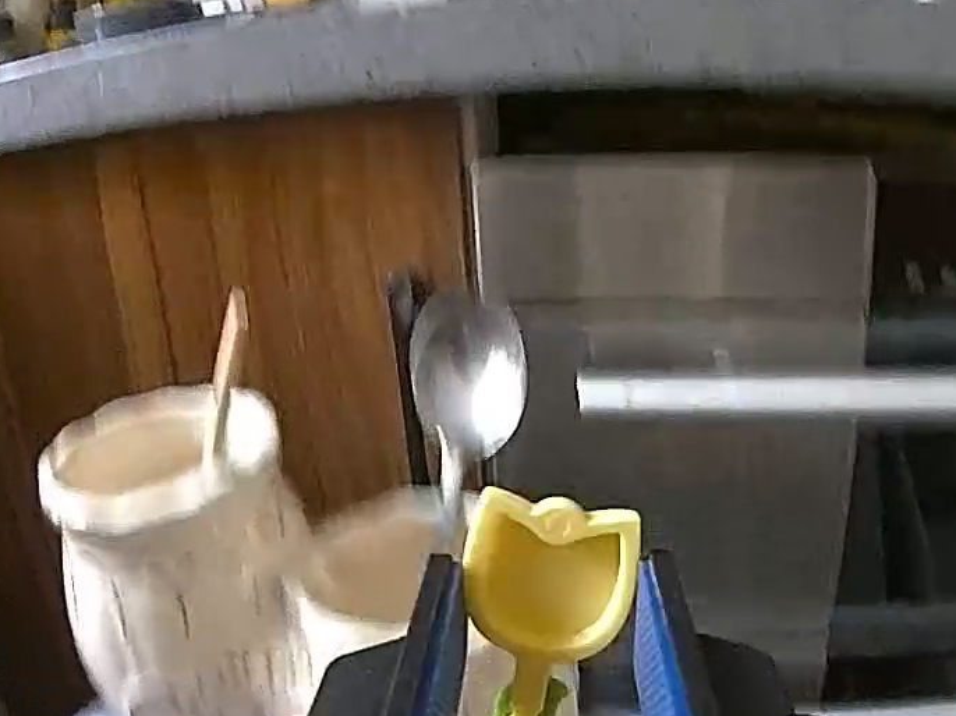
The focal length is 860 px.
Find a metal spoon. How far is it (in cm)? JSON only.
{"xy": [470, 362], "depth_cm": 28.7}
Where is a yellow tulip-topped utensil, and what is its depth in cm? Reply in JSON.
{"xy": [548, 570], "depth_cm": 12.6}
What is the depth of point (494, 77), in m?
0.374
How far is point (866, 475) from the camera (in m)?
0.456
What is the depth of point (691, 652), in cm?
9.6
